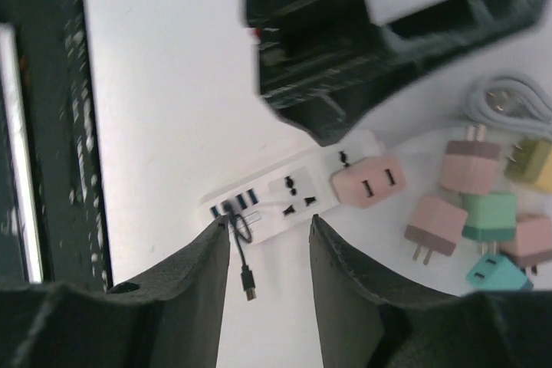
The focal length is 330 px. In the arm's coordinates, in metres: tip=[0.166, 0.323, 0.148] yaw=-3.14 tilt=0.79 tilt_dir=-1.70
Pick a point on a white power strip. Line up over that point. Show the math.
White power strip: at (285, 193)
Going straight down, the gripper lands at: (252, 189)
Offset right in the image ≈ 0.027 m
Offset up in the image ≈ -0.004 m
Image right, in the arm's axes = (cos(yaw), sin(yaw)) = (cos(-3.14), sin(-3.14)) = (-1.000, -0.002)
Image up, in the arm's axes = (-sin(yaw), cos(yaw)) = (0.002, -1.000)
Move = offset right · image right + offset up · image up = 0.027 · (-1.000, -0.002) + (-0.004) · (0.002, -1.000) = (-0.027, 0.004) m
New position = tip + move = (0.166, 0.323) + (-0.027, 0.004) = (0.139, 0.327) m
Distance to move = √((-0.027)² + 0.004²) = 0.027 m
Lined up before the move (within 0.02 m)? 0.027 ≥ 0.02, so no
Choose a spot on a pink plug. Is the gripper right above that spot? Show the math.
Pink plug: at (434, 230)
Going straight down, the gripper lands at: (252, 189)
Offset right in the image ≈ 0.163 m
Offset up in the image ≈ -0.040 m
Image right, in the arm's axes = (cos(yaw), sin(yaw)) = (cos(-3.14), sin(-3.14)) = (-1.000, -0.002)
Image up, in the arm's axes = (-sin(yaw), cos(yaw)) = (0.002, -1.000)
Move = offset right · image right + offset up · image up = 0.163 · (-1.000, -0.002) + (-0.040) · (0.002, -1.000) = (-0.163, 0.040) m
New position = tip + move = (0.166, 0.323) + (-0.163, 0.040) = (0.003, 0.363) m
Distance to move = √((-0.163)² + 0.040²) = 0.168 m
Lined up (within 0.02 m)? 0.168 ≥ 0.02, so no
